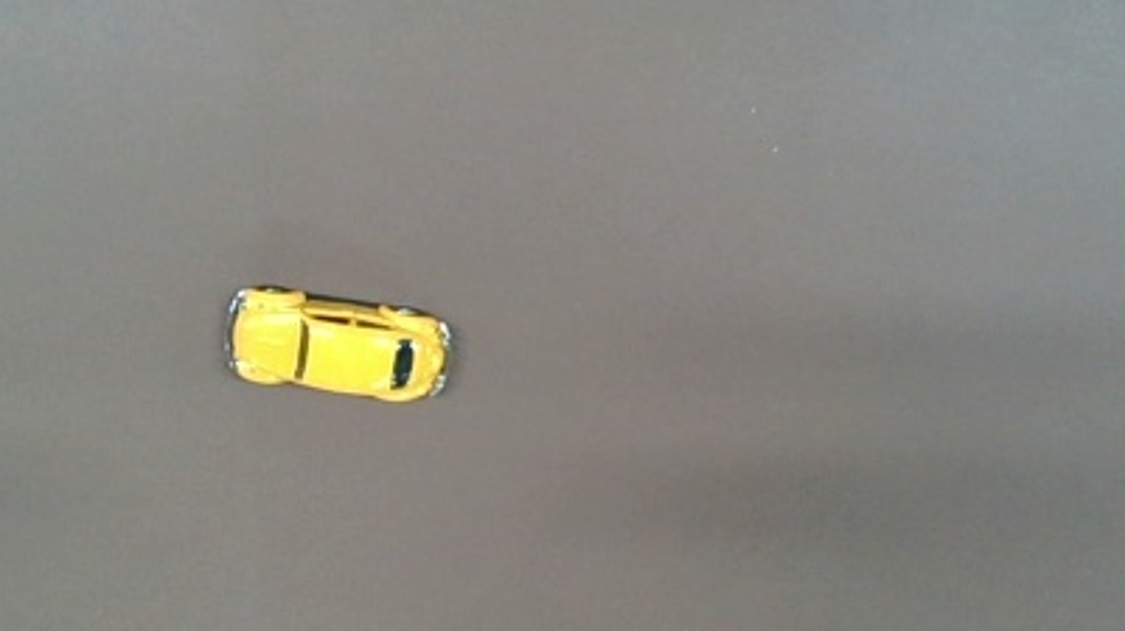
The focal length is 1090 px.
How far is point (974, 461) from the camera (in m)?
0.588
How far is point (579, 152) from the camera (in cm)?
54.8
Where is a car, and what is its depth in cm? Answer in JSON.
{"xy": [307, 340], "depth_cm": 53.0}
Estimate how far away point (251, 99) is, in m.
0.536
